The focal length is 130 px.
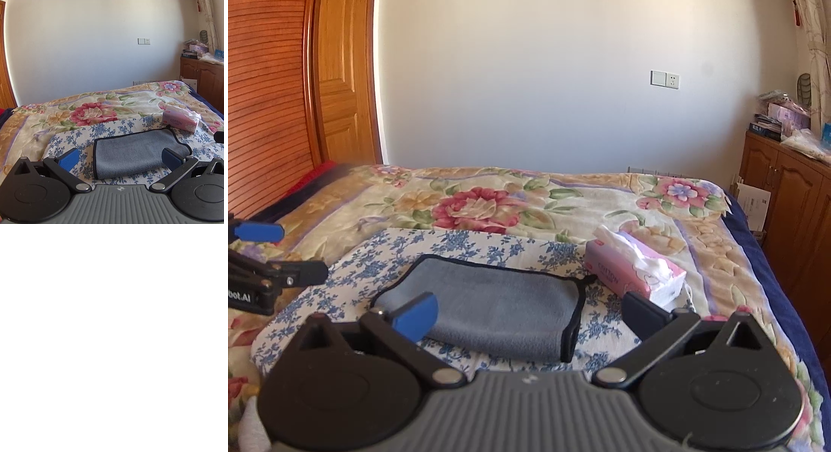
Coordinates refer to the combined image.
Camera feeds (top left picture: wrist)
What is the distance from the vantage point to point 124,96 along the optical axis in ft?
2.831

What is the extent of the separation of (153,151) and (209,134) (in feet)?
0.894

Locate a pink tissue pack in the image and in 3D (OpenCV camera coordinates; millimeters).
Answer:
(180, 120), at (267, 32, 452)

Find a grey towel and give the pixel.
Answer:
(134,151)

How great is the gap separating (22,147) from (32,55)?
1401 mm

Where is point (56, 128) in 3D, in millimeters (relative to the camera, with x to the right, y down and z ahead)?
(-275, 79, 593)

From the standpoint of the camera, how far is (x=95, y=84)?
5.422ft

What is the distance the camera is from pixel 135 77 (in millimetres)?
1672

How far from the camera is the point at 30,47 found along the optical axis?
1.271 metres

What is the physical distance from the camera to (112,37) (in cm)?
140.2

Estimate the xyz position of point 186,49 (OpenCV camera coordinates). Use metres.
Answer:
(1.069, -0.942, 1.475)

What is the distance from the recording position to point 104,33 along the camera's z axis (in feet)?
4.484

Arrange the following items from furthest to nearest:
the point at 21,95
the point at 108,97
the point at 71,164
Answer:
the point at 21,95 > the point at 108,97 > the point at 71,164

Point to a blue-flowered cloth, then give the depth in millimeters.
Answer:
(113, 129), 527 millimeters

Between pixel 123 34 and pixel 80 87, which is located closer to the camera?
pixel 123 34

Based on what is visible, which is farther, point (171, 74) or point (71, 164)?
point (171, 74)

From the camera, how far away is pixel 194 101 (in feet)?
2.362

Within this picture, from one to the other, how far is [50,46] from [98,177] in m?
1.618

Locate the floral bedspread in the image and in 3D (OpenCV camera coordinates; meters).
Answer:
(94, 112), at (-0.099, 0.001, 0.725)

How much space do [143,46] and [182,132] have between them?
4.632 feet

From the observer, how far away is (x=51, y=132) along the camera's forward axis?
56.8cm
